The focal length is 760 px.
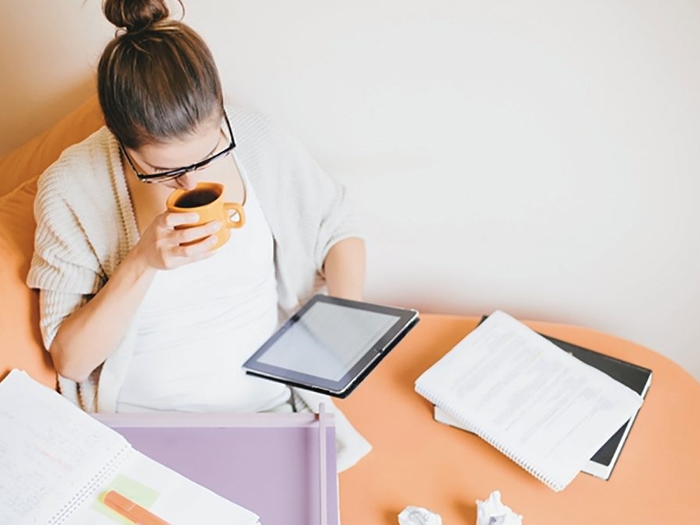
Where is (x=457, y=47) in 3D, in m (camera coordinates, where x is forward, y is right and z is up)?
(1.31, 0.19, 0.37)

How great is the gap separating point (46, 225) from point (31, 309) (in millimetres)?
138

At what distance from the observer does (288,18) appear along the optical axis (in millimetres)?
1335

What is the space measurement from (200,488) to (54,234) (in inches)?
17.4

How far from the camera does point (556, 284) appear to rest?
1.56 meters

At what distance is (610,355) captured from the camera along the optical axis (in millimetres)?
1384

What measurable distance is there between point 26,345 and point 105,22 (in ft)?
2.03

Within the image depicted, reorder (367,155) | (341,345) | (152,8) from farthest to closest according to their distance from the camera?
(367,155)
(341,345)
(152,8)

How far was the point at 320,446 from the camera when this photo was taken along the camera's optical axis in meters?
1.09

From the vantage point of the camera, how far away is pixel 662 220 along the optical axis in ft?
4.69

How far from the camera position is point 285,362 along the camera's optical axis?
1.24 metres

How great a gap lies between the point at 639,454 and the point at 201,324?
74cm

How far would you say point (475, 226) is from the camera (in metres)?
1.51

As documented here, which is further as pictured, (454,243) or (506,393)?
(454,243)

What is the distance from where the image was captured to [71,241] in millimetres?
1151

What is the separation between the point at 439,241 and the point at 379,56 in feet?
1.33

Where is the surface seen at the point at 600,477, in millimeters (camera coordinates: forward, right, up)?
(1165, 389, -333)

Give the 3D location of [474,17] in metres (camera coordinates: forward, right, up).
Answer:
(1.28, 0.21, 0.41)

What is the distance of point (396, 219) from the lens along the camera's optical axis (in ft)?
5.03

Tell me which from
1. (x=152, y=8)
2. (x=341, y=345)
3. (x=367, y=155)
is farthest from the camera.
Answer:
(x=367, y=155)

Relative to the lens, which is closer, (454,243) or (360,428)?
(360,428)

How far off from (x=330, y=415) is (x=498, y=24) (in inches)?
27.8
